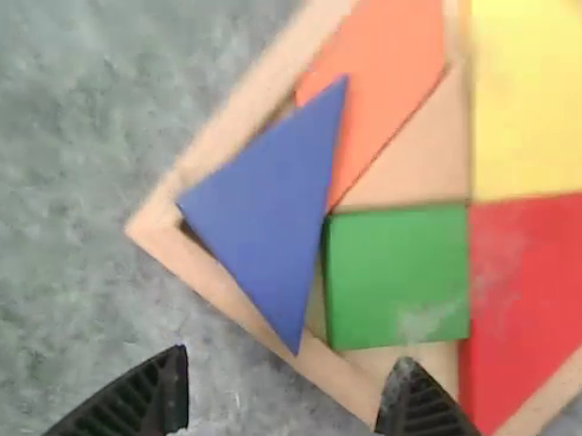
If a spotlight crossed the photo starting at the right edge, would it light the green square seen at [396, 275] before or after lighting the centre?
before
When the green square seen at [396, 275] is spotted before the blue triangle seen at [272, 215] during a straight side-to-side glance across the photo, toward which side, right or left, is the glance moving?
left
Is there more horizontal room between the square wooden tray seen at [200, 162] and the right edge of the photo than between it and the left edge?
yes
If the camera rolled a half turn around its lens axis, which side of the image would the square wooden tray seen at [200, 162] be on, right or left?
right
